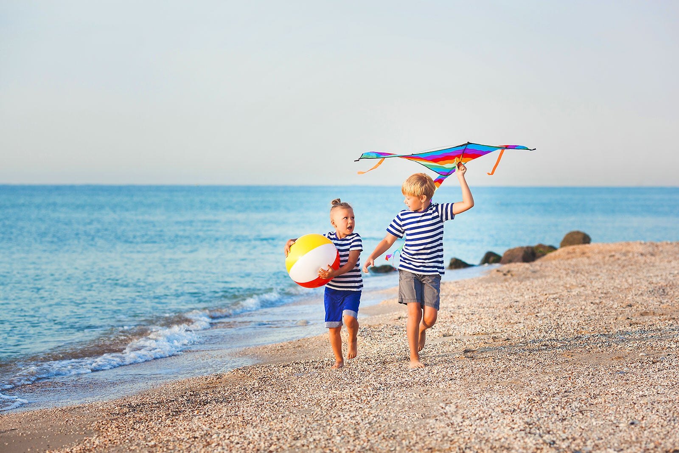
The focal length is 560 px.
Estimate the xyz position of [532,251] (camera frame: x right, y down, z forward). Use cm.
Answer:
(734, 97, 2136)

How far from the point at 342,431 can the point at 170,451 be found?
4.13ft

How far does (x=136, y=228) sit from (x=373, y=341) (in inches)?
1464

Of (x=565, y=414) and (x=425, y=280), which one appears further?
(x=425, y=280)

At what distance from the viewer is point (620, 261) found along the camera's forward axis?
1738cm

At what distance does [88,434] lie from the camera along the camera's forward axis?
4.84 meters

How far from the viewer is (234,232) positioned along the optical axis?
1549 inches

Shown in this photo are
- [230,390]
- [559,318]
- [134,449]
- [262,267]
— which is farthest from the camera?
[262,267]

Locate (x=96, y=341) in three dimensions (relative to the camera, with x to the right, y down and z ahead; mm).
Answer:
(-4375, 2060, 10094)

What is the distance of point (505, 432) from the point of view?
12.9 ft

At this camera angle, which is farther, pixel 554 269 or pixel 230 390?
pixel 554 269

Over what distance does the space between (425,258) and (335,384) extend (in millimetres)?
1568

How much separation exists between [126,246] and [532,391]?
90.0ft

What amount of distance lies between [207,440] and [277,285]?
526 inches

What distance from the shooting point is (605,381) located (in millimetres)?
5129

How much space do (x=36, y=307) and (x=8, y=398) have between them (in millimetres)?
7374

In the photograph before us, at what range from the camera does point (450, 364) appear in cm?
604

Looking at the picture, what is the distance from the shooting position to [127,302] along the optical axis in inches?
557

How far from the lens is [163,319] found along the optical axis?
478 inches

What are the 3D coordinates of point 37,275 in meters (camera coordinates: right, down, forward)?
(-10.21, 1.65, 18.95)

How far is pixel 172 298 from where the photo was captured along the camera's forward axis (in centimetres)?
1473

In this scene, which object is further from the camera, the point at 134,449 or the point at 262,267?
the point at 262,267

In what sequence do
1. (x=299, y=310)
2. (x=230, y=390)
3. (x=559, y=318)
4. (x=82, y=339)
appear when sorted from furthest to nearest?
(x=299, y=310), (x=82, y=339), (x=559, y=318), (x=230, y=390)
